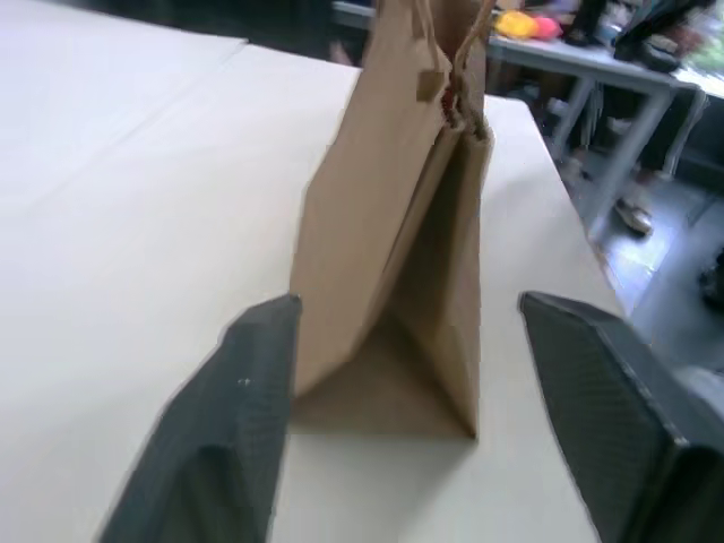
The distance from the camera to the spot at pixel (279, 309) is 86 mm.
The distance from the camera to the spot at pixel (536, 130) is 582 mm.
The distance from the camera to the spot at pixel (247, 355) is 71 mm.
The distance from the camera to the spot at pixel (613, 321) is 76 mm.
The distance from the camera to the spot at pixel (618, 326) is 75 mm.
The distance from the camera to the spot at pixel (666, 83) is 983 mm.
